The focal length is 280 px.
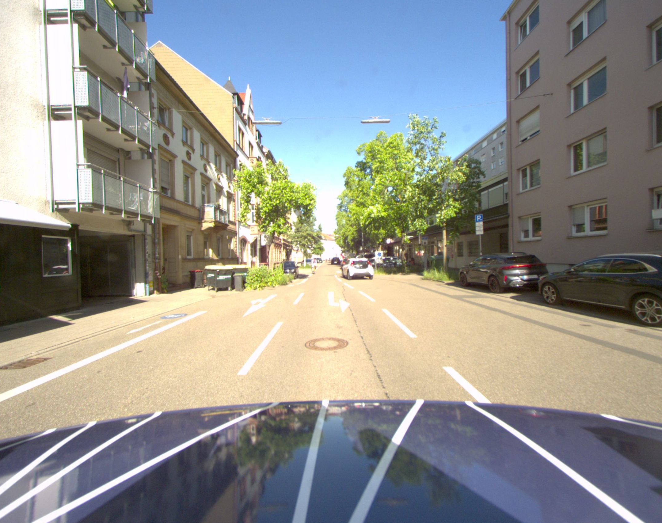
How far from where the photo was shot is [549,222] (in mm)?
14007

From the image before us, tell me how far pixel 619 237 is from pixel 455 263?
18.6 metres

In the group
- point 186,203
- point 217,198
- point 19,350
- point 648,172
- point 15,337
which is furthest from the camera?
point 217,198

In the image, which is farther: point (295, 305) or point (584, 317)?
point (295, 305)

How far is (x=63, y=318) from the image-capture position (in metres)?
8.35

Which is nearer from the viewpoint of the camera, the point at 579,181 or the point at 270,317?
the point at 270,317

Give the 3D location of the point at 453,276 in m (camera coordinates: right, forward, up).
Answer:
(7.42, 17.05, -0.92)

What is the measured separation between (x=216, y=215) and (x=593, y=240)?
1948 cm

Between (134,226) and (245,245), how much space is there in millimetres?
16452

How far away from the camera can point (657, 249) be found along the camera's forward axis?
9.47m

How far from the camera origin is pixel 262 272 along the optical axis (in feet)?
53.1

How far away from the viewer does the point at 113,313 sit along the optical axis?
9.30m

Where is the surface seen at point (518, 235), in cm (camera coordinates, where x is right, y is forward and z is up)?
(1080, 1632, 148)

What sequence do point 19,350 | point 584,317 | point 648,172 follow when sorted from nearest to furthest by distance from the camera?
point 19,350
point 584,317
point 648,172

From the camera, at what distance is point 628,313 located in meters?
6.28

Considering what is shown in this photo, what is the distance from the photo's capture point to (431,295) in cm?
1201

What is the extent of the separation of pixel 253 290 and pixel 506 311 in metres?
11.5

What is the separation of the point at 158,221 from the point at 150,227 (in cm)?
234

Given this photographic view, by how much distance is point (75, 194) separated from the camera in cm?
787

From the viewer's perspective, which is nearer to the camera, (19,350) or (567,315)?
(19,350)

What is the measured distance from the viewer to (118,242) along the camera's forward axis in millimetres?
12238

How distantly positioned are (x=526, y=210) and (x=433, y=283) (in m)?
6.38

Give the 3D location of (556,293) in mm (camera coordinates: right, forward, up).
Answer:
(6571, 8267, -924)
